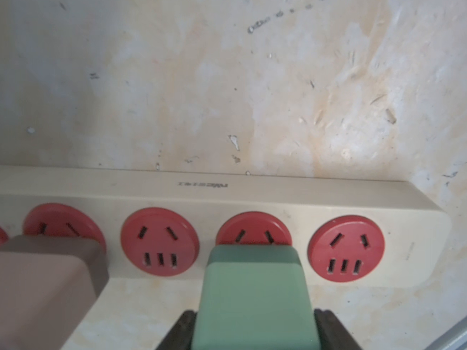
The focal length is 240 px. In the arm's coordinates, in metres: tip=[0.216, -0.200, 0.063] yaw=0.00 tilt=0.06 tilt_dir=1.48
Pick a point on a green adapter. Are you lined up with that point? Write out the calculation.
Green adapter: pixel (255, 298)
Going straight down, the gripper lands at: (250, 231)
Gap right in the picture ≈ 0.002 m
Gap up in the picture ≈ 0.015 m (measured parallel to the ground, though from here the point appears below the landing spot)
Picture right, in the arm's axes = (cos(yaw), sin(yaw)) = (cos(0.00), sin(0.00)) = (1.000, 0.000)
Picture up, in the arm's axes = (-sin(yaw), cos(yaw)) = (0.000, 1.000)
Move = gap right × picture right + gap up × picture up = 0.002 × (1.000, 0.000) + 0.015 × (0.000, 1.000) = (0.002, 0.015) m
Goal = tip + move = (0.216, -0.200) + (0.002, 0.015) = (0.218, -0.185) m
Distance to move = √(0.002² + 0.015²) = 0.015 m
Lined up (within 0.02 m)? 0.015 < 0.02, so yes
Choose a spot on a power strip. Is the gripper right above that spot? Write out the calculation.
Power strip: pixel (271, 192)
Going straight down, the gripper lands at: (250, 231)
Gap right in the picture ≈ 0.010 m
Gap up in the picture ≈ 0.035 m
Picture right, in the arm's axes = (cos(yaw), sin(yaw)) = (cos(0.00), sin(0.00)) = (1.000, 0.000)
Picture up, in the arm's axes = (-sin(yaw), cos(yaw)) = (0.000, 1.000)
Move = gap right × picture right + gap up × picture up = 0.010 × (1.000, 0.000) + 0.035 × (0.000, 1.000) = (0.010, 0.035) m
Goal = tip + move = (0.216, -0.200) + (0.010, 0.035) = (0.226, -0.165) m
Distance to move = √(0.010² + 0.035²) = 0.036 m
Lined up (within 0.02 m)? 0.036 ≥ 0.02, so no
